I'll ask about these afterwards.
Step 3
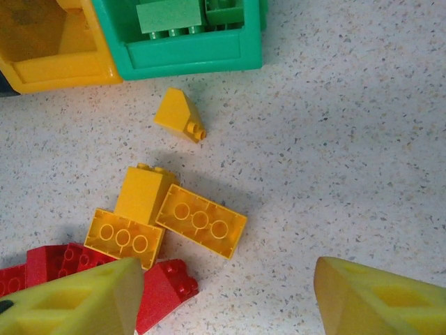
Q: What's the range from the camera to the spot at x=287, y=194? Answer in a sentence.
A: The estimated depth of the spot at x=287, y=194 from the camera is 8.1 inches.
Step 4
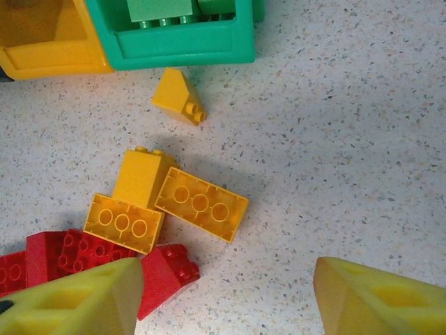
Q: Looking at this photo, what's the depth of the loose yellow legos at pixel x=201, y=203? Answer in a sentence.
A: From where the picture was taken, the loose yellow legos at pixel x=201, y=203 is about 7.6 inches away.
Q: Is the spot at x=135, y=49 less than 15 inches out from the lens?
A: yes
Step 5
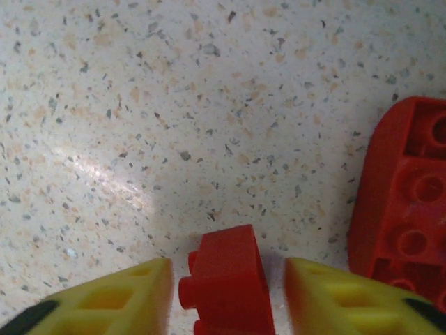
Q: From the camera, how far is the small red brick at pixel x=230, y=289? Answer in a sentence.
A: The camera is separated from the small red brick at pixel x=230, y=289 by 3.0 inches.
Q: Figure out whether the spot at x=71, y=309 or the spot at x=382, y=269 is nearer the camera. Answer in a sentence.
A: When the spot at x=382, y=269 and the spot at x=71, y=309 are compared by distance to the camera, the closer is the spot at x=71, y=309.
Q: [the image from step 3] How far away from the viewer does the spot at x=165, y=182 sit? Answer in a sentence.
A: The spot at x=165, y=182 lies at roughly 8.1 inches from the camera.
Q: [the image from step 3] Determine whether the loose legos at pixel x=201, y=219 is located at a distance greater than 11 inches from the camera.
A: no
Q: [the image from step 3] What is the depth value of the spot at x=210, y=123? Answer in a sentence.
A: The distance between the lens and the spot at x=210, y=123 is 9.3 inches.
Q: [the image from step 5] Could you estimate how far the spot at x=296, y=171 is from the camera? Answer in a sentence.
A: Seen from the camera, the spot at x=296, y=171 lies at a depth of 3.8 inches.
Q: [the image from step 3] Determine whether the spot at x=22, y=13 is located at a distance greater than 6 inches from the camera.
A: yes
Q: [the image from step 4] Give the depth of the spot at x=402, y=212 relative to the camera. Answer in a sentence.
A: The camera is separated from the spot at x=402, y=212 by 6.8 inches.
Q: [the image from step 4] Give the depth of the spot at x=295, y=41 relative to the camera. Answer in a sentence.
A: The camera is separated from the spot at x=295, y=41 by 8.5 inches.
